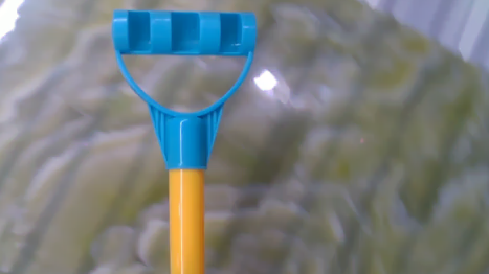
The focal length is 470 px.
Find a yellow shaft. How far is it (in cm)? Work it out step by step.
Position in the image: (186, 180)
Edge pixels: (170, 246), (204, 246)
Apparent span = 204 - 170 = 34 px
Actual span ~ 1.1 cm
Depth = focal length * actual span / apparent span = 470 * 1.1 / 34 = 15.2 cm
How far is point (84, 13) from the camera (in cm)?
34.3
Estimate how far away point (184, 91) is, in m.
0.343
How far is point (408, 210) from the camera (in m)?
0.346
